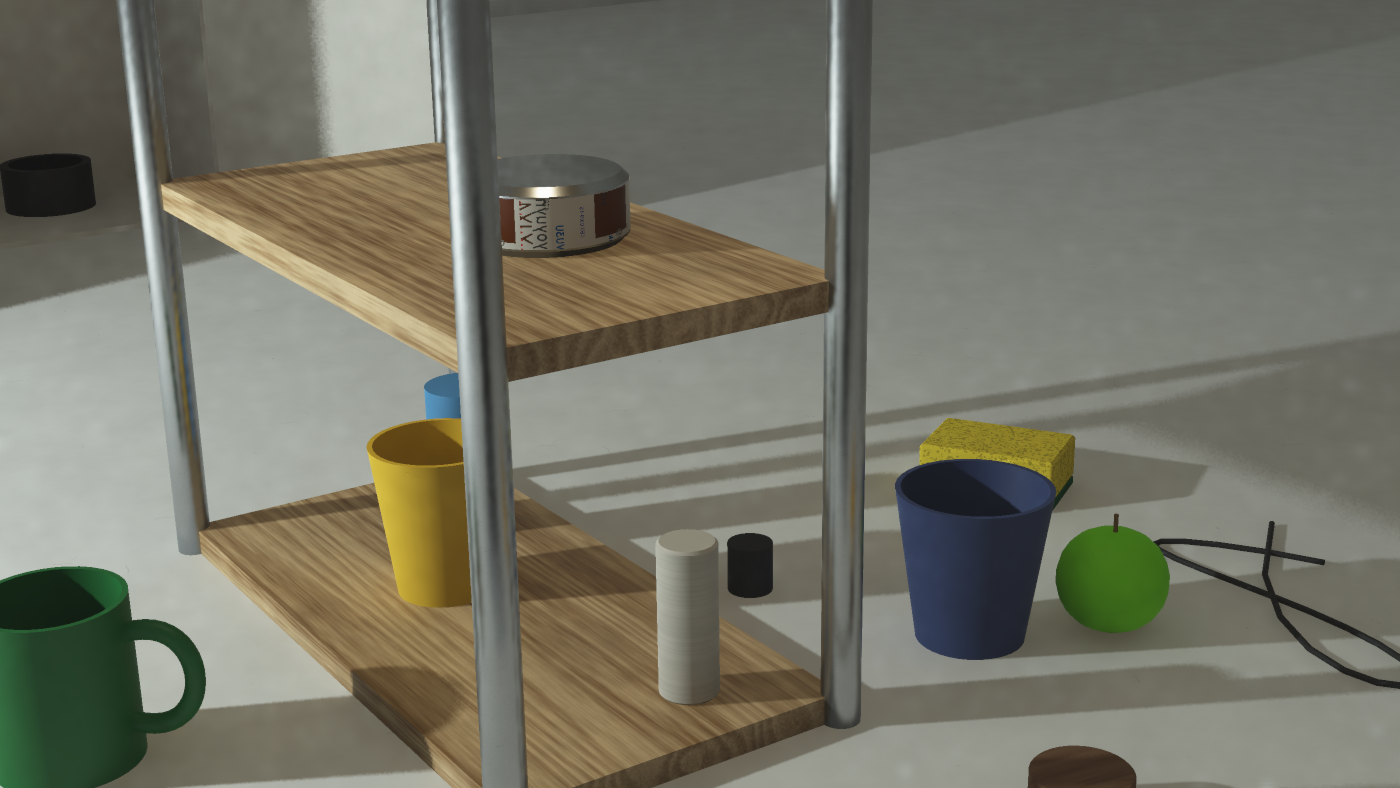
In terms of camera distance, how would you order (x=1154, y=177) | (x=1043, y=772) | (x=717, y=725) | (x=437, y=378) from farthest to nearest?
1. (x=1154, y=177)
2. (x=437, y=378)
3. (x=717, y=725)
4. (x=1043, y=772)

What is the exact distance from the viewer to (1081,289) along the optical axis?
1683 millimetres

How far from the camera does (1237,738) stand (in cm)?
93.0

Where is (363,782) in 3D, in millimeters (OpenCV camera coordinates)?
(-161, 186, 902)

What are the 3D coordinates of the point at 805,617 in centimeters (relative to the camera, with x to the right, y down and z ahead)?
(6.0, 12.6, 106.4)

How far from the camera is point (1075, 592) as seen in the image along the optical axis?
1022 millimetres

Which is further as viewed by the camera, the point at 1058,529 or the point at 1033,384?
the point at 1033,384

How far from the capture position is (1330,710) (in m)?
0.956

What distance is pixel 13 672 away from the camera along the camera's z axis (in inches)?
34.37

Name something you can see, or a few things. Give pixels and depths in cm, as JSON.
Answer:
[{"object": "can", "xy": [561, 205], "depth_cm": 90.6}]

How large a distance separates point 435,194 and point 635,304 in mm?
250

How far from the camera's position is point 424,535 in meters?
1.027

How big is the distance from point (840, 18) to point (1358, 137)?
5.400ft

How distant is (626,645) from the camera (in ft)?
3.284

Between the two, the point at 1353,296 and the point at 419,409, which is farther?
the point at 1353,296

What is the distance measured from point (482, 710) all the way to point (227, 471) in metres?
0.526

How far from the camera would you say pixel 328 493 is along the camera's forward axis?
49.18 inches

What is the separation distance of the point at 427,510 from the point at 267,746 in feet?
0.510
